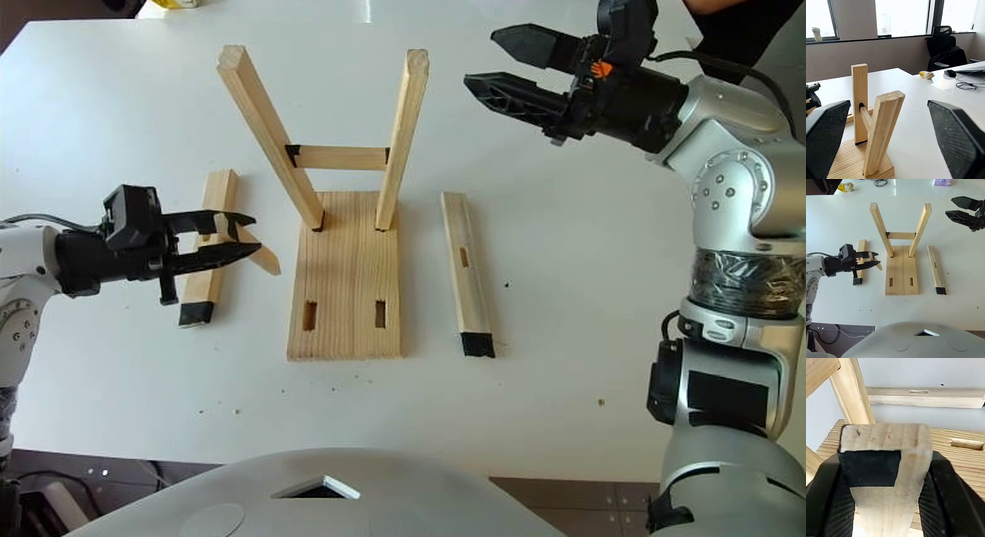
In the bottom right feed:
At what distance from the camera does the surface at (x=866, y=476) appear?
2.9 inches
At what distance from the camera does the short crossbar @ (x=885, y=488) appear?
3.2 inches
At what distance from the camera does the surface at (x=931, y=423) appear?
11.6 inches
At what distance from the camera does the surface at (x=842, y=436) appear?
2.7 inches
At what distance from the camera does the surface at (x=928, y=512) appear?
3.0 inches
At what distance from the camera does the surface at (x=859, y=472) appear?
2.8 inches
